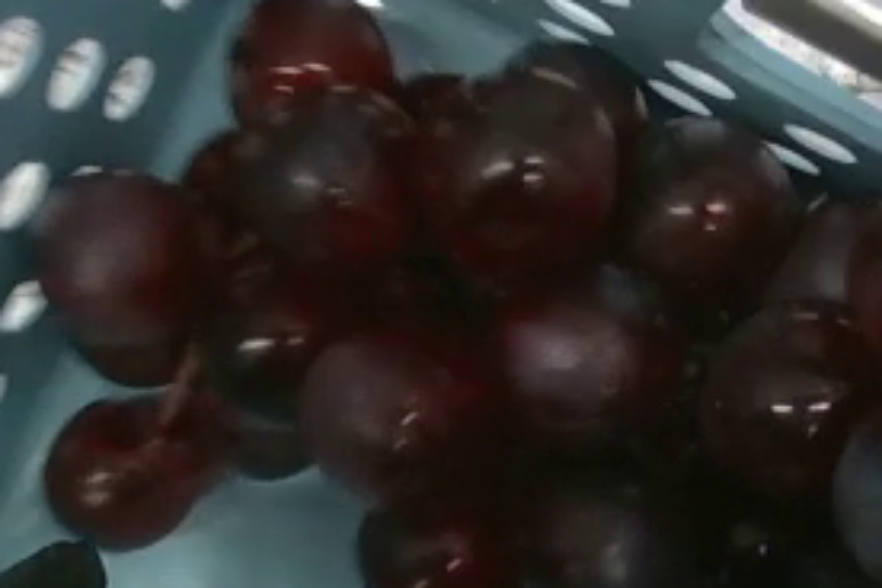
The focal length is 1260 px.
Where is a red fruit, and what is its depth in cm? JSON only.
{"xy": [301, 39], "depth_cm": 14.0}
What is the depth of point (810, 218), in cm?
13.3
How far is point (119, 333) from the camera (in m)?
0.139
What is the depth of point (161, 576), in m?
0.184
